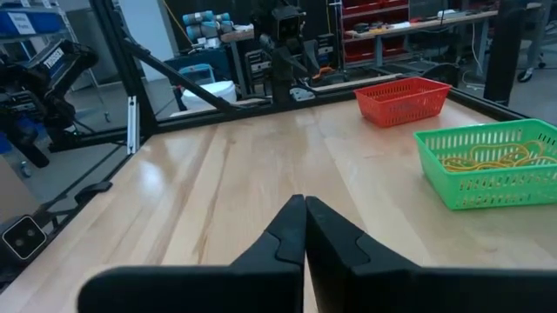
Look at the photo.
Looking down the gripper's axis, how far ahead of the tips is the green basket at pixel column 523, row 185? (in cm) ~16.0 centimetres.
I need to center on the green basket. Shift left or right? Right.
